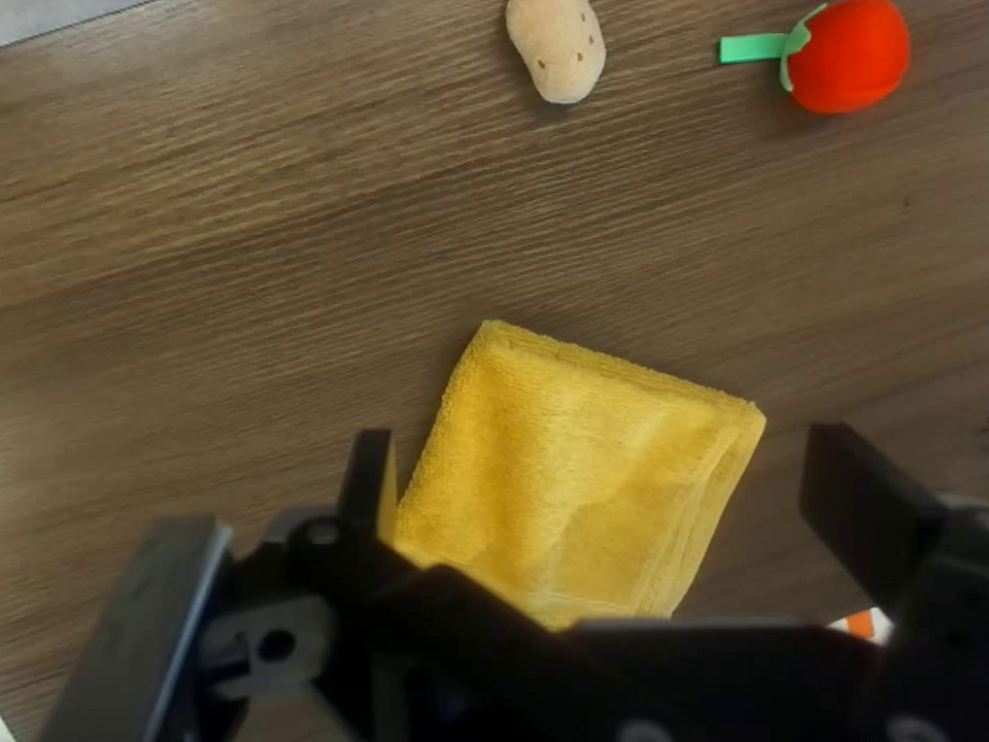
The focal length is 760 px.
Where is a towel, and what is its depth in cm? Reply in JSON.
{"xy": [578, 473], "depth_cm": 41.3}
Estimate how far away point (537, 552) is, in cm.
42.3
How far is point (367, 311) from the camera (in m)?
0.385
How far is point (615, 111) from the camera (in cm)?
37.1
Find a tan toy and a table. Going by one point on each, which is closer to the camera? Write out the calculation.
Tan toy: at (559, 53), depth ≈ 32.8 cm
Table: at (227, 310), depth ≈ 37.5 cm
Compare the depths: 32.8 < 37.5
Answer: tan toy
